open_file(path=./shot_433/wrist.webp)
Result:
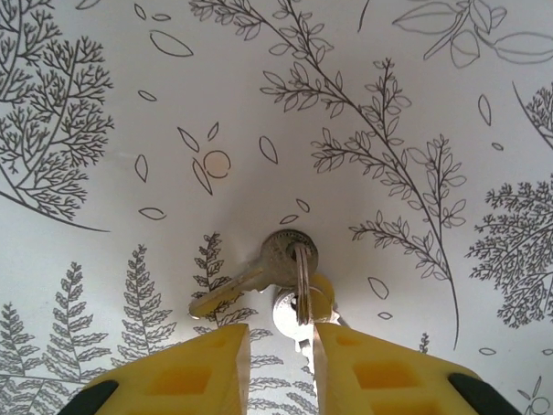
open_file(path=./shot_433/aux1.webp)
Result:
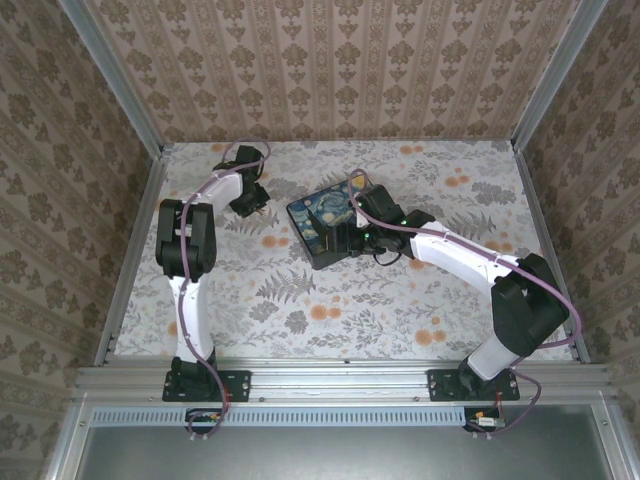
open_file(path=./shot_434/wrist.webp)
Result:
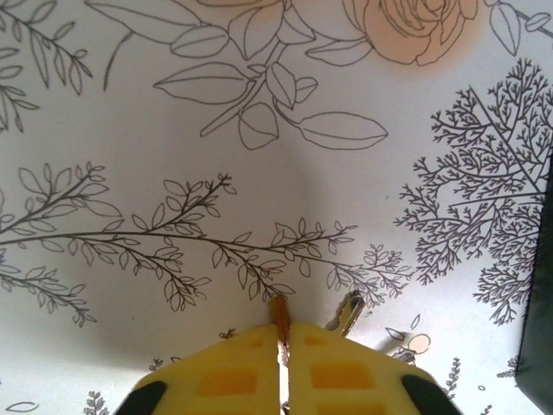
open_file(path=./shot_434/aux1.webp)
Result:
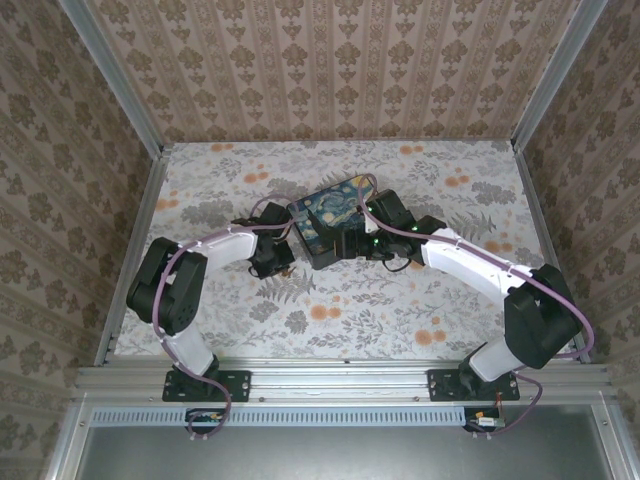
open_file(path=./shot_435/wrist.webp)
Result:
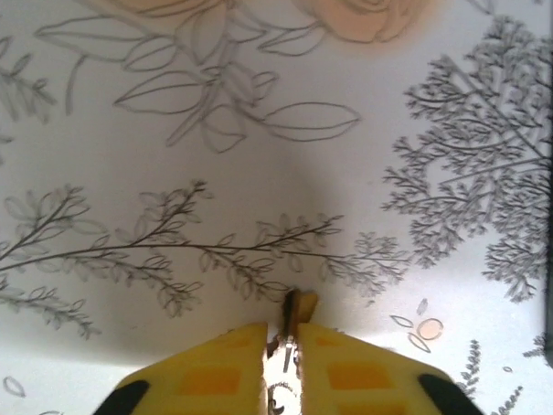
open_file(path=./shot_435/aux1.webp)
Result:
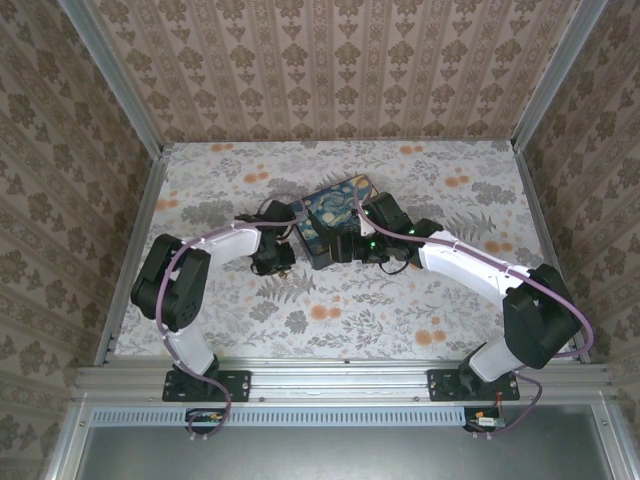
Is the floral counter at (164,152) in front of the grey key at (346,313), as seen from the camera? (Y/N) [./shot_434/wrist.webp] Y
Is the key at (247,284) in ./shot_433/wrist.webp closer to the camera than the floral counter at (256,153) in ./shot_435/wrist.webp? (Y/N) N
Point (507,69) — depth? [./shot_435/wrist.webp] roughly 7.8 centimeters
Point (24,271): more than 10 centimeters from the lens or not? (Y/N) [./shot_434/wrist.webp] N
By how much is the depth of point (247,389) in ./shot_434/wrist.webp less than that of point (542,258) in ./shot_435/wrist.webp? 2.5 centimeters
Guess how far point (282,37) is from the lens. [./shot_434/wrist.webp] roughly 7.0 centimeters
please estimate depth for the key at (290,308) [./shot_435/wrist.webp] roughly 9.2 centimeters
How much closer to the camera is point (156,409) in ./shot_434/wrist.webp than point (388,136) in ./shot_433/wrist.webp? 4.4 centimeters
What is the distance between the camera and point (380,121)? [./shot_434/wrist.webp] roughly 8.0 centimeters
